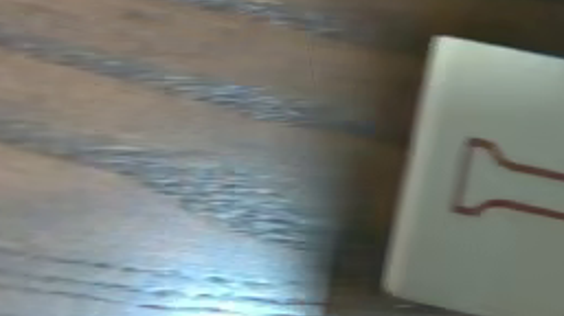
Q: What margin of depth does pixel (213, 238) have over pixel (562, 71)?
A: It's 1.7 inches deeper.
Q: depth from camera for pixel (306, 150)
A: Its depth is about 4.4 inches.
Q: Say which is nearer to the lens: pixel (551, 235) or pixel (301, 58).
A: Pixel (551, 235) is nearer the lens.
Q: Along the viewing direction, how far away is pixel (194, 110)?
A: The camera is 4.5 inches from pixel (194, 110).
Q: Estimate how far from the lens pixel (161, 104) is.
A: Approximately 4.6 inches.
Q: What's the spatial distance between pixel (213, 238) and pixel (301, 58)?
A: approx 1.3 inches
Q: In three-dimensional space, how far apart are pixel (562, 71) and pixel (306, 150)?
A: ~1.9 inches
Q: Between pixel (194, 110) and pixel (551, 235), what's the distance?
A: I get 2.4 inches.
